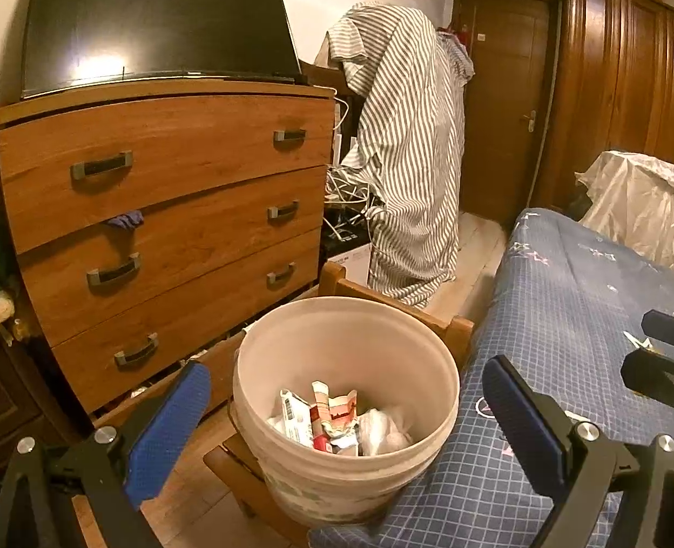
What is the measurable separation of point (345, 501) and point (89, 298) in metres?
0.49

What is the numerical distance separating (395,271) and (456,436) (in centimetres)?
102.2

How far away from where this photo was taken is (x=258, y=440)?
25.9 cm

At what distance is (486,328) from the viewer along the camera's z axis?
48.7 cm

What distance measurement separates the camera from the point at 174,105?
1.450ft

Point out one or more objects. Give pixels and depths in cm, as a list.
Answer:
- white plastic bucket (345, 342): 45.1 cm

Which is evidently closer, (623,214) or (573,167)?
(623,214)

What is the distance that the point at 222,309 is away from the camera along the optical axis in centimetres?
73.4

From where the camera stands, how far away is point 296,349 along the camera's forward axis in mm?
431

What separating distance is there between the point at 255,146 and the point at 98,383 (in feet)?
1.86

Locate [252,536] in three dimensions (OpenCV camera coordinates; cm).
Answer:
(-18.7, 56.0, 52.7)

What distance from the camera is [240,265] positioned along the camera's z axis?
0.73 m

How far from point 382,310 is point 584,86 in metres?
2.14

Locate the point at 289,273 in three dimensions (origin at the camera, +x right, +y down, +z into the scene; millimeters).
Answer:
(-130, -2, 899)

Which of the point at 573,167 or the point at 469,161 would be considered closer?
the point at 573,167

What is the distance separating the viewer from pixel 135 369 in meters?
0.56

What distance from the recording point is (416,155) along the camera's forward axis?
50.44 inches
